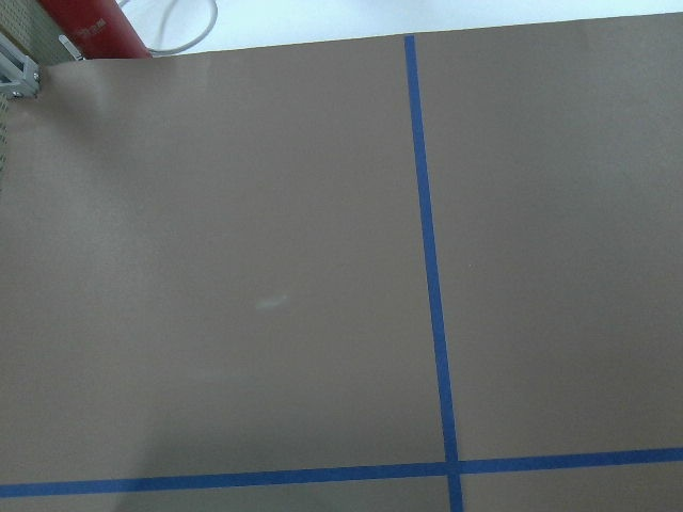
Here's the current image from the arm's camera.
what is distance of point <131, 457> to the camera About 41.5cm.
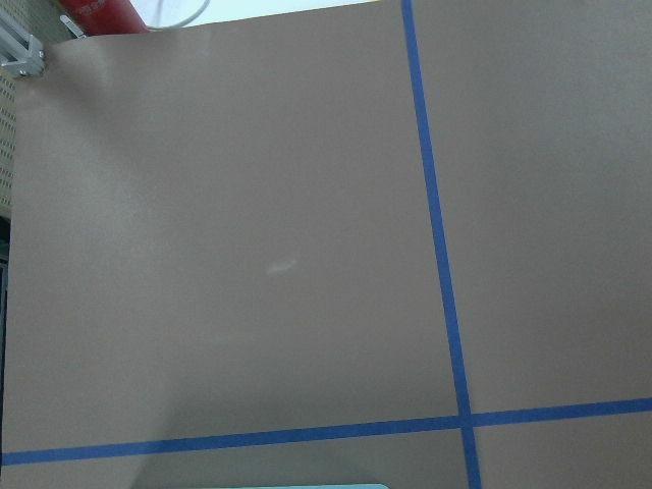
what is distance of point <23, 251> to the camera About 45.3cm.
